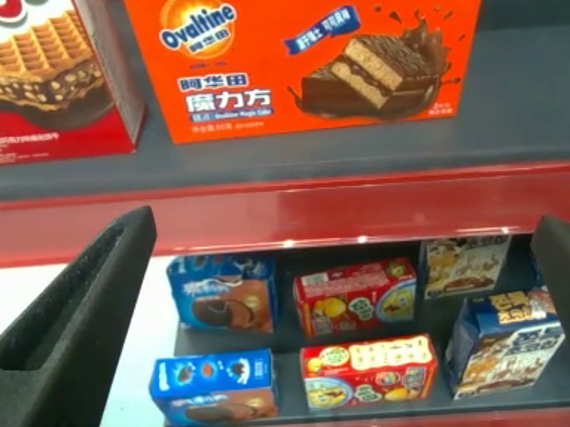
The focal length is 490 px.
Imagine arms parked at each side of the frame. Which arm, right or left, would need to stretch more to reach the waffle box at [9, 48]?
right
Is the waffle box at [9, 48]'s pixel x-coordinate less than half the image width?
yes
